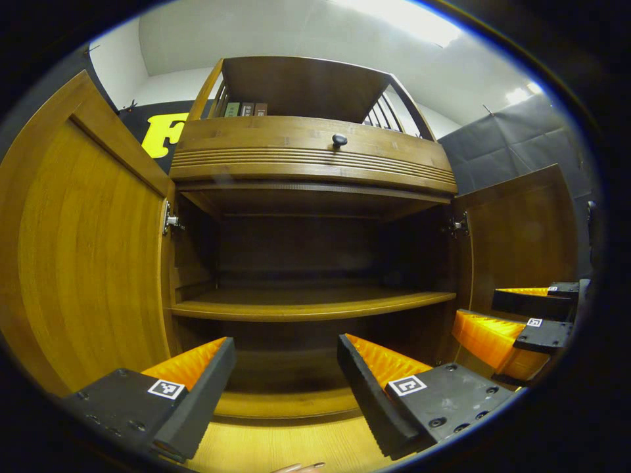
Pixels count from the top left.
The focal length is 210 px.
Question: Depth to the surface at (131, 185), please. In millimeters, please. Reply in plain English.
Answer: The surface at (131, 185) sits 151 millimeters from the camera.

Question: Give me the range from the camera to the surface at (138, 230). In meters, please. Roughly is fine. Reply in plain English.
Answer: Looking through the camera, the surface at (138, 230) is about 0.18 meters away.

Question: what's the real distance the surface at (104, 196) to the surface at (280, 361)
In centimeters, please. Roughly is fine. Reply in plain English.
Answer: The distance of the surface at (104, 196) from the surface at (280, 361) is about 67 centimeters.

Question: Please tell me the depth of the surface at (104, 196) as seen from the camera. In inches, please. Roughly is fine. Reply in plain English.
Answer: The surface at (104, 196) has a depth from the camera of 4 inches.

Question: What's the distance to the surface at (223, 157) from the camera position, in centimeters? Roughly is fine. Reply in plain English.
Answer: The surface at (223, 157) sits 29 centimeters from the camera.

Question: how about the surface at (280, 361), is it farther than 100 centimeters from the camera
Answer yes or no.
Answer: no

